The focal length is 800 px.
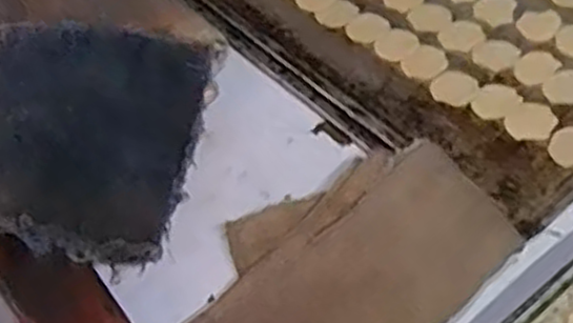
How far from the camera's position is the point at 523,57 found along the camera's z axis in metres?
0.572

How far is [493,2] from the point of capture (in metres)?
0.609

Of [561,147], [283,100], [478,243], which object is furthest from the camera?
[283,100]

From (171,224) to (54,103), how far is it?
0.130m

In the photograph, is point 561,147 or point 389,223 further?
point 561,147

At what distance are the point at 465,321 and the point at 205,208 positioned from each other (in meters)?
0.179

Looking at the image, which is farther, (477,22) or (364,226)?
(477,22)

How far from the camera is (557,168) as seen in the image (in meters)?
0.510

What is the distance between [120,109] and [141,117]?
1.6 centimetres

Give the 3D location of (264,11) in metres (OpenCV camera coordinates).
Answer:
(-0.017, -0.120, 0.633)

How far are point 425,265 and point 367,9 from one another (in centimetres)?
24.9

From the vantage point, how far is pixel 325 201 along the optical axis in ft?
1.618

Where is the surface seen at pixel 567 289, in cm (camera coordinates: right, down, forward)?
(14.9, 6.8, 42.2)

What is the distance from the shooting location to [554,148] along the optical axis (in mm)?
518

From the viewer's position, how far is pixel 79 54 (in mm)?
593

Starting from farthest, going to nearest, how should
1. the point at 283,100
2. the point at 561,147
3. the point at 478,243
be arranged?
the point at 283,100, the point at 561,147, the point at 478,243

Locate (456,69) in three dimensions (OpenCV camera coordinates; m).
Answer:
(0.123, -0.066, 0.569)

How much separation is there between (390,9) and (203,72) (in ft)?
0.509

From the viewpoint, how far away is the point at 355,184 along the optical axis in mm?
489

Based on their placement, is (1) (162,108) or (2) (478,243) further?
(1) (162,108)

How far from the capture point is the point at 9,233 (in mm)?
492

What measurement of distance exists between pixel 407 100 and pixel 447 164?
0.296ft

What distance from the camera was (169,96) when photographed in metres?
0.573
